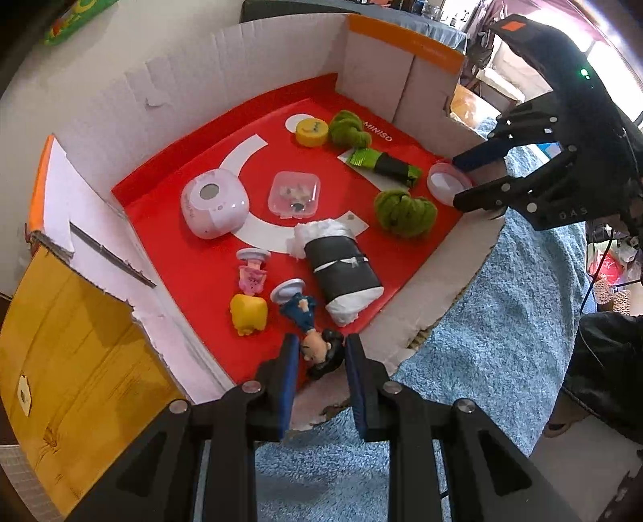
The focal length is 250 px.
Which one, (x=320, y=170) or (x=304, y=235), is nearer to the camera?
(x=304, y=235)

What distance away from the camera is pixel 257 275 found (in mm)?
141

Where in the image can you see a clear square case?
[295, 193]

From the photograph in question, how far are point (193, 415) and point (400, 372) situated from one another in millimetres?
125

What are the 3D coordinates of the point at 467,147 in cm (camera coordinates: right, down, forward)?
(13.7, -12.3, 17.9)

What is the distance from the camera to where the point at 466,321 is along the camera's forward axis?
161 millimetres

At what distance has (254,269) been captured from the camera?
14.0 cm

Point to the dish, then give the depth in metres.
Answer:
[444,183], 0.182 metres

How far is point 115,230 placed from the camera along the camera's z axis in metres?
0.124

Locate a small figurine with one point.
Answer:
[306,317]

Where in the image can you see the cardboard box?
[261, 60]

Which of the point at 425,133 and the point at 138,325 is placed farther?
the point at 425,133

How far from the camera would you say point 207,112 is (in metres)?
0.156

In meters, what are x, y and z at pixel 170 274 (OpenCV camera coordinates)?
(-0.107, -0.002, 0.150)

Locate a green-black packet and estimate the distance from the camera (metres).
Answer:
(388, 165), 0.182 metres

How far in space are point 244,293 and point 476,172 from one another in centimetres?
22.7

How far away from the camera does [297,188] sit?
0.164 metres

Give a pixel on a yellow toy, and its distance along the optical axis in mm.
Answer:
(249, 313), 130 mm

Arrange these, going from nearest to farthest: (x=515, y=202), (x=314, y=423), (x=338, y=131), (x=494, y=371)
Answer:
(x=314, y=423) → (x=515, y=202) → (x=494, y=371) → (x=338, y=131)

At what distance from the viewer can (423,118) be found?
0.191 meters

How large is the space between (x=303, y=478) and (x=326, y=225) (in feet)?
0.528

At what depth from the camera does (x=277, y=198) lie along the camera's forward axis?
161mm

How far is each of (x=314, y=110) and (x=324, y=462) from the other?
0.304 meters
